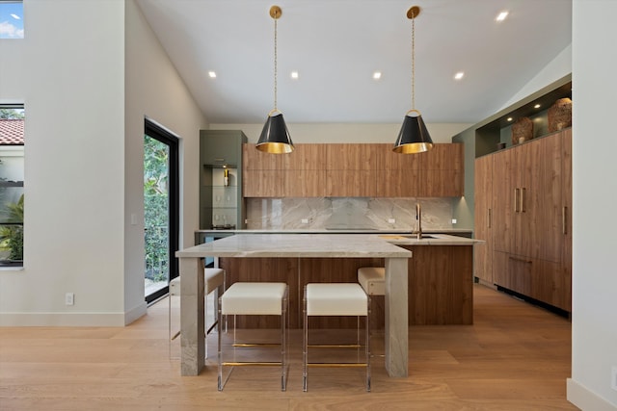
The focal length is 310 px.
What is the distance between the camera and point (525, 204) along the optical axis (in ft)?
12.3

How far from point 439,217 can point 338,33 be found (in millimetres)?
3536

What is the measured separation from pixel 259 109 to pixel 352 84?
5.06ft

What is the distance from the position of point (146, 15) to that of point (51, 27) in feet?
2.88

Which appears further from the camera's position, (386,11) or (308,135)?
(308,135)

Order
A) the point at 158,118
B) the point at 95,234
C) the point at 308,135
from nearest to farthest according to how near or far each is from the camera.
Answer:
the point at 95,234
the point at 158,118
the point at 308,135

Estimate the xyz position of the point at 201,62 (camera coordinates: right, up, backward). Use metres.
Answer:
(-1.39, 1.87, -4.05)

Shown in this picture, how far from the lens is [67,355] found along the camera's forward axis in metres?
2.38

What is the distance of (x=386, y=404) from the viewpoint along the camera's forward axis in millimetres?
1779

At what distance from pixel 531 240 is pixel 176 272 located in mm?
4598

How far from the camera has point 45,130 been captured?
3.00 meters

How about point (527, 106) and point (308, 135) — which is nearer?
point (527, 106)

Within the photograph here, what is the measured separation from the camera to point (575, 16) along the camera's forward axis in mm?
1812

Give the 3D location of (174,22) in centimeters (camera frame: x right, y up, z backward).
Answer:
(-150, 205, -348)

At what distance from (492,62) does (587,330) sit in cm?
351

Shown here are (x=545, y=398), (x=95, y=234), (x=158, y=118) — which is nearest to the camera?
(x=545, y=398)

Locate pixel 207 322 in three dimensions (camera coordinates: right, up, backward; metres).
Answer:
(-1.02, -1.19, -3.14)

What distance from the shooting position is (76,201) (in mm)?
2994

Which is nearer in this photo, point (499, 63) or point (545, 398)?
point (545, 398)

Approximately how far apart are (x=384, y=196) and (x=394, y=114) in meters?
1.39

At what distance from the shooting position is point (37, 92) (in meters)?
3.00

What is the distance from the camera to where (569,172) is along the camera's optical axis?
10.2 feet

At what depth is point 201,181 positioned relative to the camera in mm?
5047
